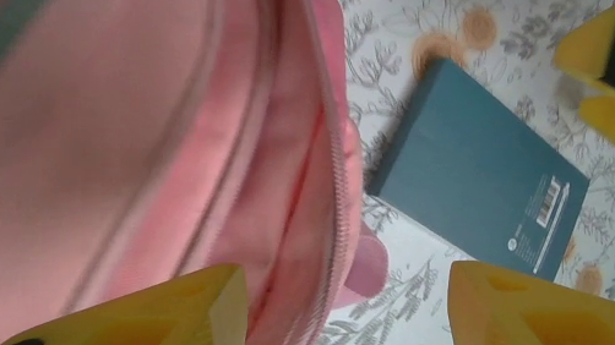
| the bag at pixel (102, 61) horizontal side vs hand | left |
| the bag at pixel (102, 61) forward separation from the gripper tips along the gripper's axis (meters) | 0.067 |
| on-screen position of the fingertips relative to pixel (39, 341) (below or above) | above |
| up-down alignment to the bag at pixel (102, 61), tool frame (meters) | up: 0.022 |
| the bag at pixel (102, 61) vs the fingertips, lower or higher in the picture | higher |
